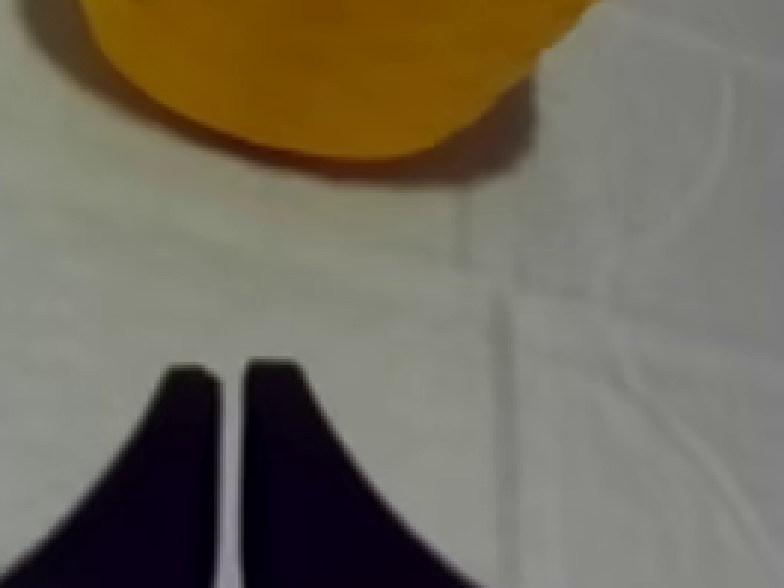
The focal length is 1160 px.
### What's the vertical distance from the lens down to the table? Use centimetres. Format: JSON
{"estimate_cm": 25.8}

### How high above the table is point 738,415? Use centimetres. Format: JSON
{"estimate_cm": 0.0}

